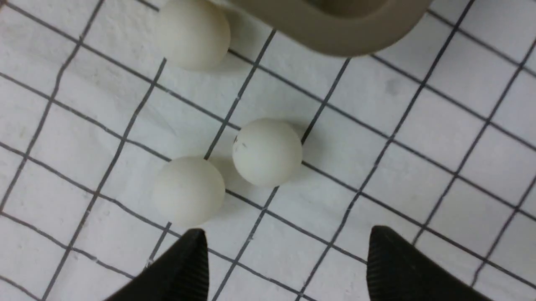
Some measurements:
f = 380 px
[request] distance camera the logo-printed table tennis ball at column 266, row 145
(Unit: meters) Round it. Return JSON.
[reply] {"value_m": 0.20}
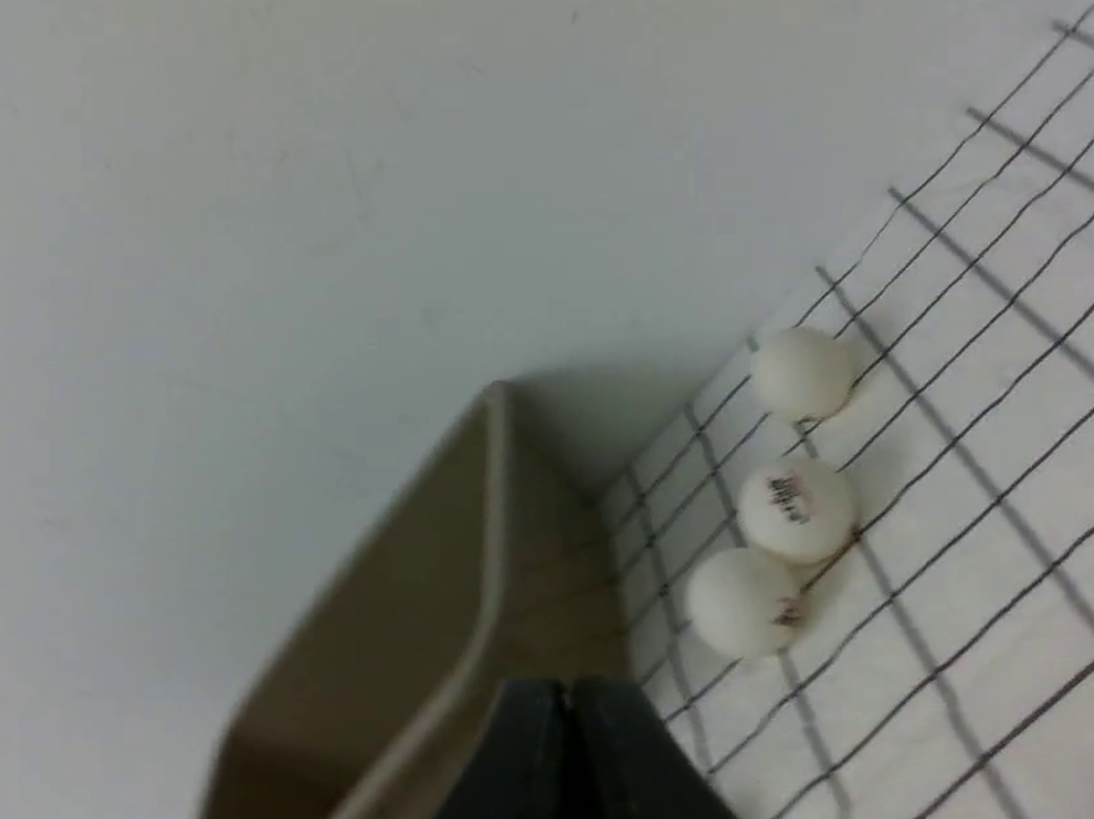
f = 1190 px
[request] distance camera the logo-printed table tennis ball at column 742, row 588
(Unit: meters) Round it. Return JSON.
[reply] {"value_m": 0.42}
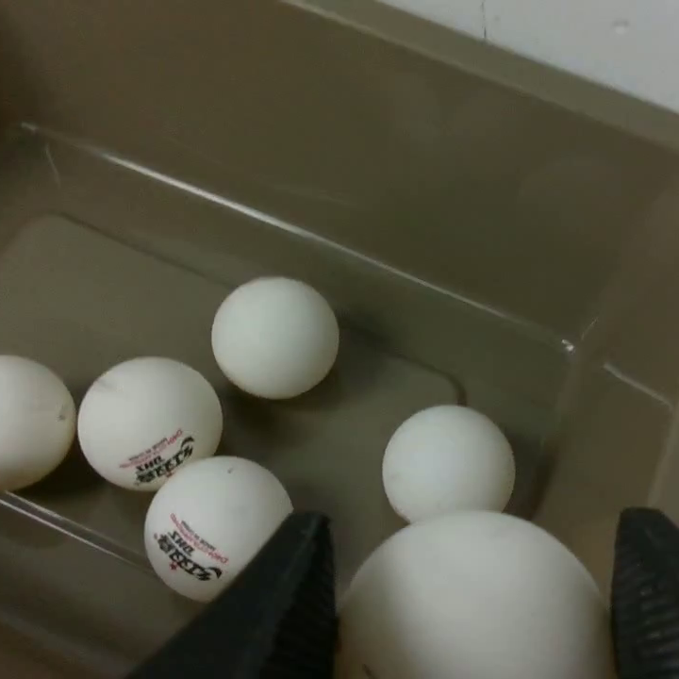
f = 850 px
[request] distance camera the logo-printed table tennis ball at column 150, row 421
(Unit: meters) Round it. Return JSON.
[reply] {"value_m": 0.23}
